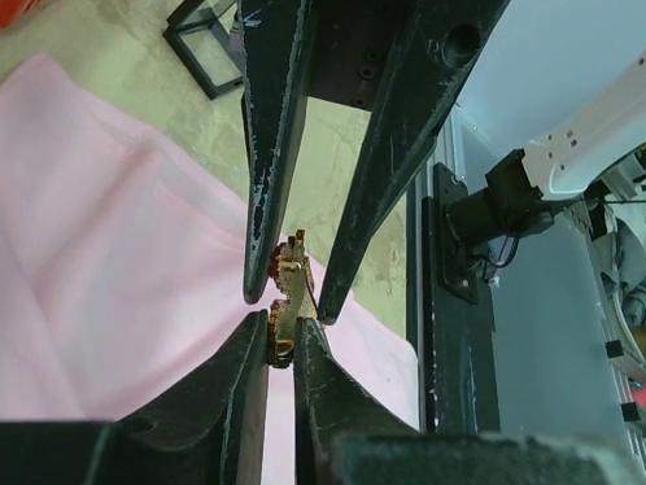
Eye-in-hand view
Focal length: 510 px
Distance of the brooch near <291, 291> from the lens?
14.8cm
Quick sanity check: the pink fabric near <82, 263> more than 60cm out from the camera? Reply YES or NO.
NO
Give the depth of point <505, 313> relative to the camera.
68.3cm
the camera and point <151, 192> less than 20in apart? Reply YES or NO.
YES
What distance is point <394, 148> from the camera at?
12.6cm
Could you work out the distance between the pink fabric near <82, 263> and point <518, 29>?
69.8cm
